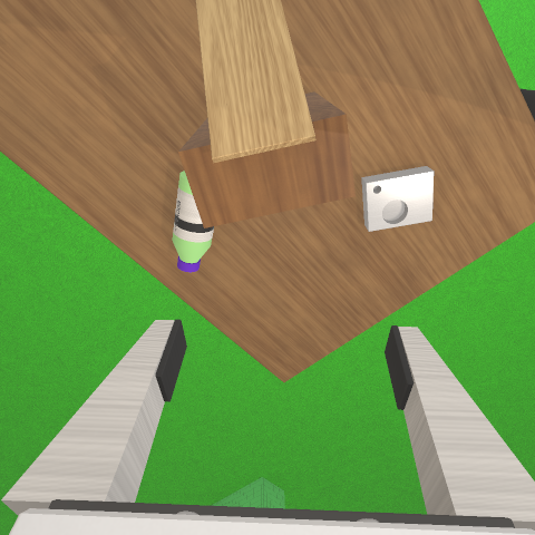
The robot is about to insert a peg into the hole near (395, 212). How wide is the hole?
Around 3 centimeters
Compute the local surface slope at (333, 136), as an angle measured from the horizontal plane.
Around 0°
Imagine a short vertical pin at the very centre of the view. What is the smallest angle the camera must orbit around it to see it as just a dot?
Around 30°
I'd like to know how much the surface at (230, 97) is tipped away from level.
Around 54°
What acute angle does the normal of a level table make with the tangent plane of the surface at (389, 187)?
Around 90°
